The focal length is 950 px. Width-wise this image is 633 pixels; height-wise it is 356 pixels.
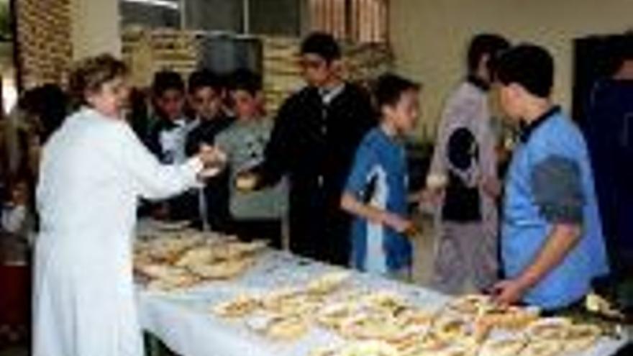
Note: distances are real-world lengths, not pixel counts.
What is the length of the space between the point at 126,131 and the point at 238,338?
3.15ft

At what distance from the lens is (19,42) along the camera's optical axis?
662 cm

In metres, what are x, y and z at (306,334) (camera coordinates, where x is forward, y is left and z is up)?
(2.95, 0.03, -0.49)

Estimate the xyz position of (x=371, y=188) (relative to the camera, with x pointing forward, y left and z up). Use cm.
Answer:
(404, -23, -5)

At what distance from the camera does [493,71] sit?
358cm

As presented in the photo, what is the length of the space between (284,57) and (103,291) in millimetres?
6508

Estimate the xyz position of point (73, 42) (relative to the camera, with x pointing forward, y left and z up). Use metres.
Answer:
(6.92, 1.76, 0.99)

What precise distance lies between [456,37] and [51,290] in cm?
791

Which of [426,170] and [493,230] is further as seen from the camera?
[426,170]

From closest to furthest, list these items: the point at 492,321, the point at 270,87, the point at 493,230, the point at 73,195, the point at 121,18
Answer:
1. the point at 492,321
2. the point at 73,195
3. the point at 493,230
4. the point at 121,18
5. the point at 270,87

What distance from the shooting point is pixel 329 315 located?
3111 mm

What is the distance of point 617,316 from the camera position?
9.62ft

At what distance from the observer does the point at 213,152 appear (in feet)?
12.2

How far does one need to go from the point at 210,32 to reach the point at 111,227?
596cm

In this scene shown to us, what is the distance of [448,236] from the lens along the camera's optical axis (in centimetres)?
501

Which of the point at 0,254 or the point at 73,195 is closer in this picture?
the point at 73,195

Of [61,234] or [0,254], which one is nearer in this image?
[61,234]

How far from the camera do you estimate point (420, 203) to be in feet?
16.1

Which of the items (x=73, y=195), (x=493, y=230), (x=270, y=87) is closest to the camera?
(x=73, y=195)

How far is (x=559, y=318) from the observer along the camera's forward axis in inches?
118

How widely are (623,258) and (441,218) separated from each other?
96 centimetres

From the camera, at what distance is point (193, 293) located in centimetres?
353

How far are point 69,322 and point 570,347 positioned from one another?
73.8 inches
